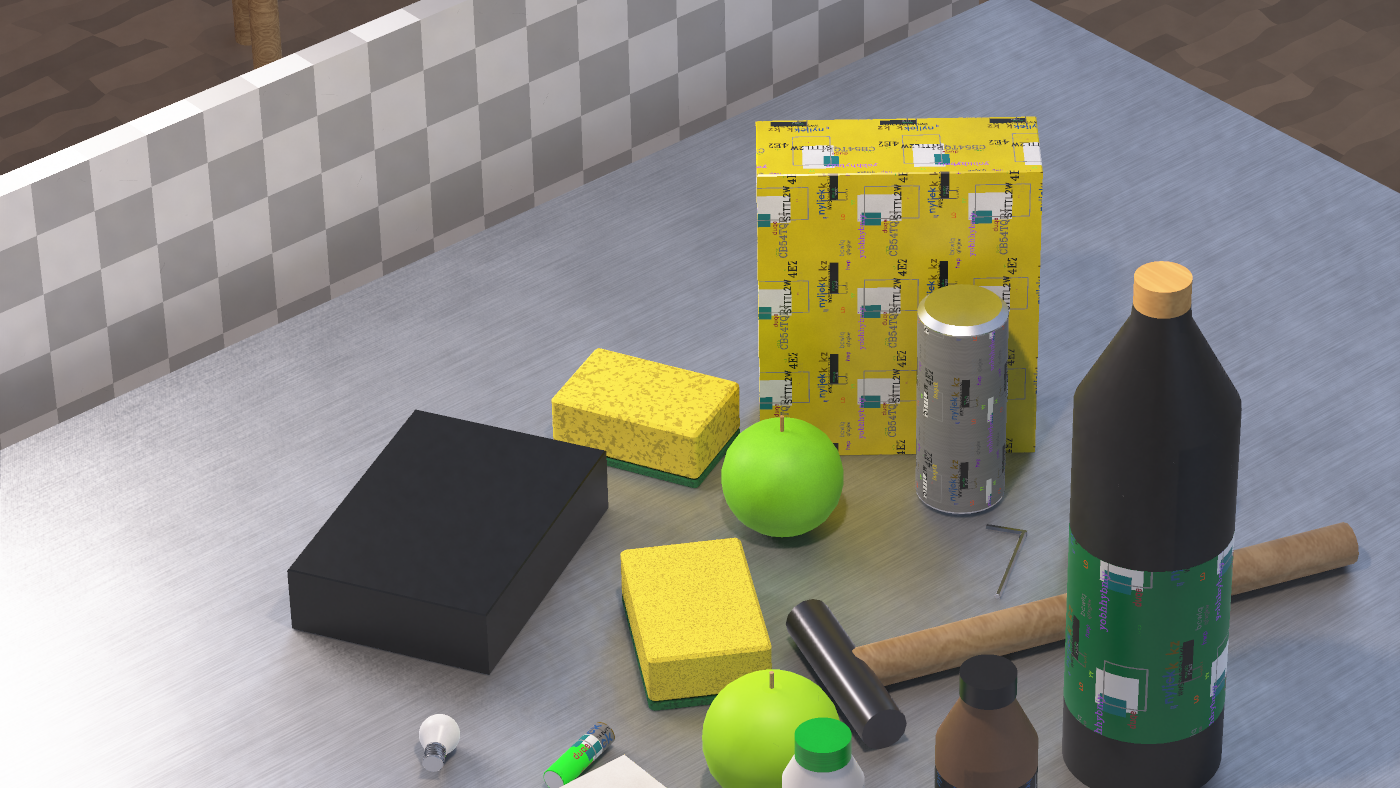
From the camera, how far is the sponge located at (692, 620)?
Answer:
about 2.59 m
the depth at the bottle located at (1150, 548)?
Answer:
about 2.41 m
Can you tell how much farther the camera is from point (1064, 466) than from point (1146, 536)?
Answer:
about 0.36 m
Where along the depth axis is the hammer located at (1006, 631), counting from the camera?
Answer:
about 2.60 m
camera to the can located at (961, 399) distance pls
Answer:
about 2.68 m
